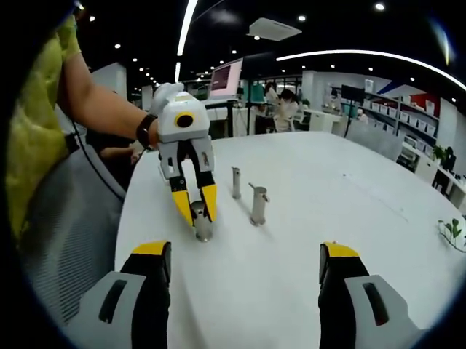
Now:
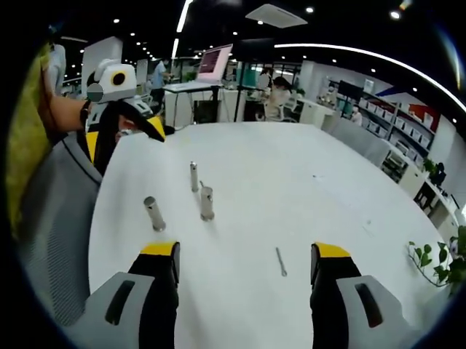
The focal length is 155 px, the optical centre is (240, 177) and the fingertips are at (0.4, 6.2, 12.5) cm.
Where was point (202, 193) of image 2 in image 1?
[255, 194]
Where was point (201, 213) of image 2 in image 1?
[250, 218]
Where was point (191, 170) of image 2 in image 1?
[234, 175]
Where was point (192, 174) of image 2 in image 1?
[235, 179]
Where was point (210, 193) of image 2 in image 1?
[264, 193]
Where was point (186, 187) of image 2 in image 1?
[225, 195]
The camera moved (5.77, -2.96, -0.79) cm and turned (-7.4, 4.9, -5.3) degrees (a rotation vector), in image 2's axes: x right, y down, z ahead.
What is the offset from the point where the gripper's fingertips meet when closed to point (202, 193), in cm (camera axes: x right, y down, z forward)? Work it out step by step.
Same point in image 1: (255, 194)
Lens distortion: small
With the camera's turn undone = (255, 194) rotated by (7.4, -4.9, 5.3) degrees = (241, 175)
Parallax in x = 241 - 202 = 39 px
Pixels from centre = 241 - 240 = 1 px
Depth = (focal length * move right - pixels from centre * move ahead) / parallax = (155 * 5.77 - 1 * (-0.79)) / 39 = (894.35 - (-0.79)) / 39 = 895.14 / 39 = 23.0 cm
Right of the camera = (x - centre x) * depth / focal length = (202 - 240) * 23.0 / 155 = -5.6 cm
Down from the camera = (y - centre y) * depth / focal length = (193 - 177) * 23.0 / 155 = 2.4 cm
From the fingertips = (right, down, depth) - fingertips = (-5.6, 2.4, 23.0) - (0.4, 6.2, 12.5) = (-6.0, -3.8, 10.5) cm
Between the fingers? no
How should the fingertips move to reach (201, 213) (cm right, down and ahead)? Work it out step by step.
Same point in image 1: (250, 218)
Lens distortion: small
With the camera's turn undone = (250, 218) rotated by (7.4, -4.9, 5.3) degrees = (234, 197)
Parallax in x = 234 - 201 = 33 px
Pixels from centre = 234 - 240 = -6 px
Depth = (focal length * move right - pixels from centre * move ahead) / parallax = (155 * 5.77 - (-6) * (-0.79)) / 33 = (894.35 - 4.74) / 33 = 889.61 / 33 = 27.0 cm
Right of the camera ~ -7.1 cm
Down from the camera ~ 6.6 cm
From the fingertips = (right, down, depth) - fingertips = (-7.1, 6.6, 27.0) - (0.4, 6.2, 12.5) = (-7.5, 0.4, 14.5) cm
Between the fingers? no
